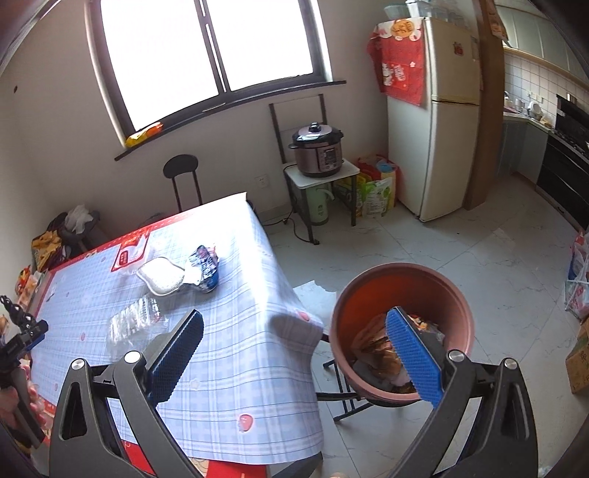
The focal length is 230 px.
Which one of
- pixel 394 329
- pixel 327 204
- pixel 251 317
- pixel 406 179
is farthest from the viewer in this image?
pixel 327 204

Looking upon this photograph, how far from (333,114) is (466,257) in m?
1.303

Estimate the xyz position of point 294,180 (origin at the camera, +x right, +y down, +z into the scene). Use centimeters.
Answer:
(0.6, -36.5, 126.3)

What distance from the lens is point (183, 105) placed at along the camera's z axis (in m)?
1.143

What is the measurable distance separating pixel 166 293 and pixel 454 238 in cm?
162.1

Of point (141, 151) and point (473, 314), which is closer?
point (473, 314)

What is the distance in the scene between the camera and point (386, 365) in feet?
1.198

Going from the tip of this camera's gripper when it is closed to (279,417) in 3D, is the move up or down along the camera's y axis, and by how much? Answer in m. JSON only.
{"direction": "down", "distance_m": 0.166}

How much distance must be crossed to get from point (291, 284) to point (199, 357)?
98.4 centimetres

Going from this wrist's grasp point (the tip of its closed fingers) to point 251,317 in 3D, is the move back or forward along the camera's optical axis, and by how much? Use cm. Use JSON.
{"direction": "forward", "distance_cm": 18.8}

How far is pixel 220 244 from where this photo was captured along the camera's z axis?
0.501 m

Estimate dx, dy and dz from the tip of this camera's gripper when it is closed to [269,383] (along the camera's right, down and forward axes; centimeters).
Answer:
(-3.0, 13.3, 11.0)

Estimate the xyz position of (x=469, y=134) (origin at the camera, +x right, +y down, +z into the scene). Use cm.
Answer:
(112.5, -70.8, 98.9)

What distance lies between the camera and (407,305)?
43.5 cm

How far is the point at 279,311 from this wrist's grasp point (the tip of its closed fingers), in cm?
20.4

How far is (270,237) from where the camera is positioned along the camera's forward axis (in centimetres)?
160.4

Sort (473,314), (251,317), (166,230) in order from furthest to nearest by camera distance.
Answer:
(473,314)
(166,230)
(251,317)

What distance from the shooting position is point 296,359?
1.028 feet

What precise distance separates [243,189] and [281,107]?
24.56 inches

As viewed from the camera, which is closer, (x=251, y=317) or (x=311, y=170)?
(x=251, y=317)

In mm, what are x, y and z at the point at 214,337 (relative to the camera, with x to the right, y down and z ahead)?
(-128, 152, 334)

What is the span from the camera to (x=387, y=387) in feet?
1.248

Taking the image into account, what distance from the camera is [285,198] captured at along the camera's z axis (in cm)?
169.6

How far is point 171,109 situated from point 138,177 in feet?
1.613

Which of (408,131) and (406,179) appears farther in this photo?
(406,179)

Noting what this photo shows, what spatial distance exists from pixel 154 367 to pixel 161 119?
1.577 metres

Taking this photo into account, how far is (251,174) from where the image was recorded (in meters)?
1.487
